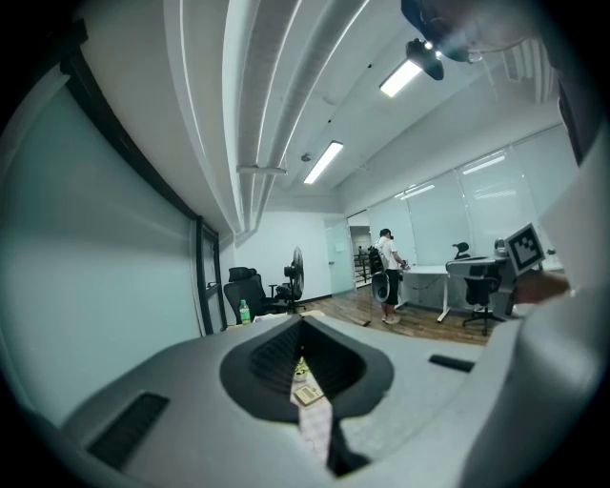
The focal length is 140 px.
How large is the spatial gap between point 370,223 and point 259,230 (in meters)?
2.825

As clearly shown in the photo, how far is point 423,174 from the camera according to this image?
6.795ft

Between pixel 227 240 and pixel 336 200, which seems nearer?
pixel 227 240

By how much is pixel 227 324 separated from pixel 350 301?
281.2cm

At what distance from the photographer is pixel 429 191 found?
6.694 ft

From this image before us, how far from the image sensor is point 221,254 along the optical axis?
2.158 m

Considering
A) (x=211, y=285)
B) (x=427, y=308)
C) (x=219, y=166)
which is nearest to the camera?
(x=219, y=166)

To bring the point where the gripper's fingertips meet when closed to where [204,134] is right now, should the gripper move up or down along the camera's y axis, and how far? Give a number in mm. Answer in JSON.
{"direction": "up", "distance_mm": 698}

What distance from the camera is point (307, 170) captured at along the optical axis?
3.296 m

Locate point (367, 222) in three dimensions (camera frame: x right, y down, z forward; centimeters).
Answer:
(188.7, -66.0, 413.3)

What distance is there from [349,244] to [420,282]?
236.3 cm

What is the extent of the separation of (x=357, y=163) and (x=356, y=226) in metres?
1.960

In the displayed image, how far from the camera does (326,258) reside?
4015mm

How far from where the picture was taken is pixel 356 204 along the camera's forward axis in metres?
3.864

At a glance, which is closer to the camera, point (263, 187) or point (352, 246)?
point (263, 187)

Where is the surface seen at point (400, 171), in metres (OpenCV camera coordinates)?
(1.994, -1.531, 2.486)

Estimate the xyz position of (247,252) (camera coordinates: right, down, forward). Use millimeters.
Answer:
(-1365, 186, 3249)

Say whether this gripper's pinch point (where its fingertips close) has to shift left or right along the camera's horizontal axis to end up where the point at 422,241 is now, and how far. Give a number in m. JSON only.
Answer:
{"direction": "right", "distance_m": 2.198}

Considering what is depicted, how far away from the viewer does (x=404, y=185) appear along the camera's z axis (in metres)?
2.479

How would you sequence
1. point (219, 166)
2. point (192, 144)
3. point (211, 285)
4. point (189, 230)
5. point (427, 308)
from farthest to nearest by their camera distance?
1. point (427, 308)
2. point (211, 285)
3. point (189, 230)
4. point (219, 166)
5. point (192, 144)

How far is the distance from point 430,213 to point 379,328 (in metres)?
2.169

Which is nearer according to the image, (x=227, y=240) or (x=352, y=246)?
(x=227, y=240)

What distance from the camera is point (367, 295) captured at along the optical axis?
365.8 centimetres

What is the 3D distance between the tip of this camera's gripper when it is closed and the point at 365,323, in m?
2.591

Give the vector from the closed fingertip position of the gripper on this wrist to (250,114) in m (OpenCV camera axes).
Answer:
(-0.296, -0.733, 0.464)

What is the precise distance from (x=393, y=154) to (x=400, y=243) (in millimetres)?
1954

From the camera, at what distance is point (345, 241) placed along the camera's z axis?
4.323 metres
